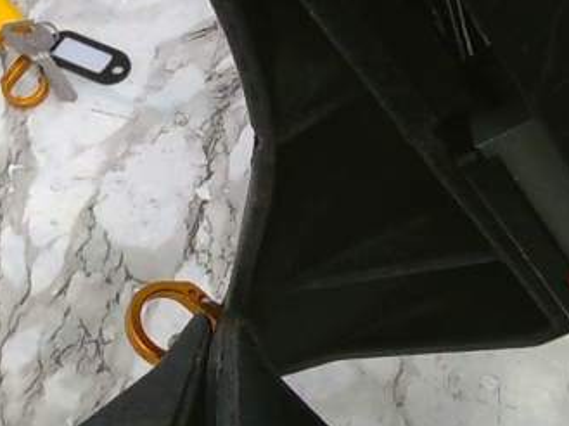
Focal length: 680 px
How much distance lies between the spot at pixel (514, 0) and the spot at pixel (25, 319), point to point? (Unit: cm) Answer in a sentence.
Taking depth into account, the spot at pixel (514, 0) and the spot at pixel (25, 319) are 25.6 centimeters apart.
Estimate depth: the spot at pixel (16, 231). (Unit: cm) Answer in a sentence.
The spot at pixel (16, 231) appears at a camera distance of 30.0 centimeters.
Between the spot at pixel (78, 335) and the spot at pixel (402, 113), which is further from where the shot was taken? Answer in a sentence.
Of the spot at pixel (402, 113) and the spot at pixel (78, 335), the more distant from the viewpoint is the spot at pixel (78, 335).
quick check: the spot at pixel (68, 208) or the spot at pixel (514, 0) closer to cam? Answer in a sentence.
Depth-wise, of the spot at pixel (68, 208) and the spot at pixel (514, 0), the nearer is the spot at pixel (514, 0).
The spot at pixel (25, 319) is how far from the camera? (Unit: cm) Answer in a sentence.
The range from the camera to the spot at pixel (25, 319) is 28.0 centimeters.
From this vantage point, how far off is the spot at pixel (201, 232)? (Unit: cm) Answer in a sentence.
In this image, the depth of the spot at pixel (201, 232) is roughly 30.5 centimeters.
What's the spatial distance between the spot at pixel (201, 232) and the spot at pixel (402, 113)? (Unit: cm) Answer in a sentence.
The segment joining the spot at pixel (201, 232) and the spot at pixel (402, 113) has a length of 21.9 centimeters.
